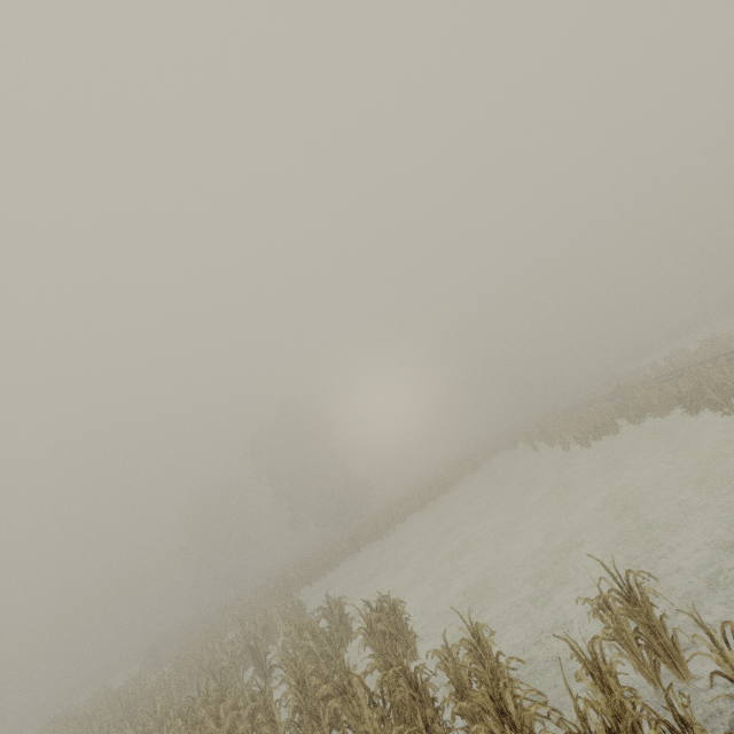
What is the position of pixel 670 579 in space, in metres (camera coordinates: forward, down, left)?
(7.45, 4.32, -6.16)

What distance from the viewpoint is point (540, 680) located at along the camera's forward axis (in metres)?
6.74

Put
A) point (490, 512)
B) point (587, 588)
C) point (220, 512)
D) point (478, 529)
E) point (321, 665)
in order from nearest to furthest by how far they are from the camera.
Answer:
point (587, 588) → point (321, 665) → point (478, 529) → point (490, 512) → point (220, 512)

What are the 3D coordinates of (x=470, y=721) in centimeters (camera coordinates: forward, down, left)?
(569, 550, -161)

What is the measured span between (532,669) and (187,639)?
32223 millimetres

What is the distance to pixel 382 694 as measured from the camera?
18.9 ft

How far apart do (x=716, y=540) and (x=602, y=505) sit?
17.6 ft

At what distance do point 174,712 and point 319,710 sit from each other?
7.13 metres

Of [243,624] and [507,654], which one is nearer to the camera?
[507,654]

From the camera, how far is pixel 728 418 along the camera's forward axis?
14.3 metres

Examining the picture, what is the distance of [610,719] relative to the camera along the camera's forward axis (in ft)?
13.0

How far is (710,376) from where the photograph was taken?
51.6 ft

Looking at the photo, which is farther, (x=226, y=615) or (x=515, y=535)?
(x=226, y=615)

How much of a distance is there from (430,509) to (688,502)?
23.5 m

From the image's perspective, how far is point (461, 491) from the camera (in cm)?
3169

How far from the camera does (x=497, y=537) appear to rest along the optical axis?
1590 cm

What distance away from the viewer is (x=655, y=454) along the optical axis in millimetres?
14875

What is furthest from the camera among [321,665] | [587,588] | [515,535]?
[515,535]

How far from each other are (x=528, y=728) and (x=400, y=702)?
361 centimetres

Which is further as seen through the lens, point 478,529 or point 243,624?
point 243,624
